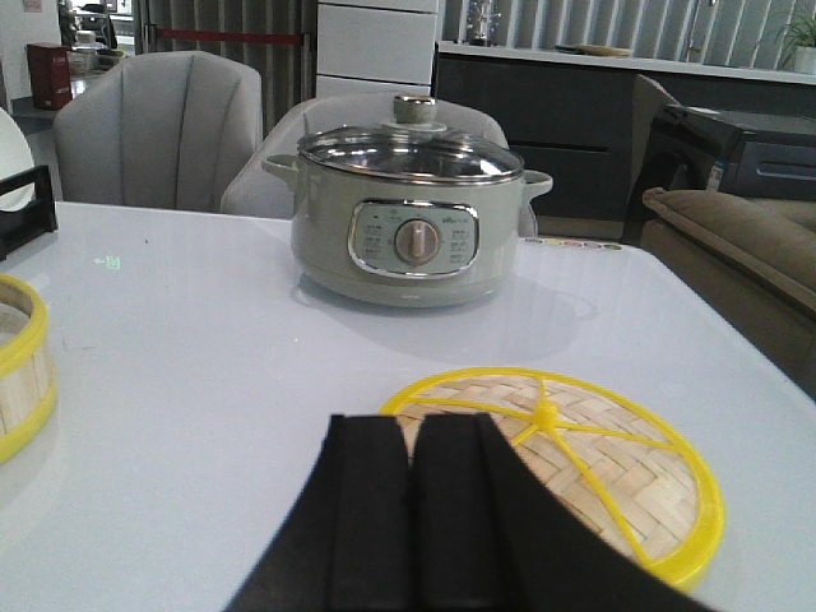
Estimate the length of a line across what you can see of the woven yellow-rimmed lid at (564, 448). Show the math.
True size ~ 21.0 cm
Opposite edges: (428, 378), (722, 529)
Size in the image = sqrt((722 - 428)**2 + (529 - 378)**2) = 331 px
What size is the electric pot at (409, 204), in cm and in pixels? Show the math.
True size ~ 25.2 cm
Opposite edges: (296, 258), (522, 160)
Size in the image = sqrt((522 - 296)**2 + (258 - 160)**2) = 246 px
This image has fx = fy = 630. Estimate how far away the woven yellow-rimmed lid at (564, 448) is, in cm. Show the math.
Distance = focal length * true size / size in the image = 630 * 21.0 / 331 = 40.0 cm
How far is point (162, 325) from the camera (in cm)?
56.3
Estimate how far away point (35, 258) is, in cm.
68.1
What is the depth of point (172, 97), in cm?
149.6
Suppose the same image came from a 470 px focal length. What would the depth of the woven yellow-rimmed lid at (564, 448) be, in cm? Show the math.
Distance = focal length * true size / size in the image = 470 * 21.0 / 331 = 29.8 cm
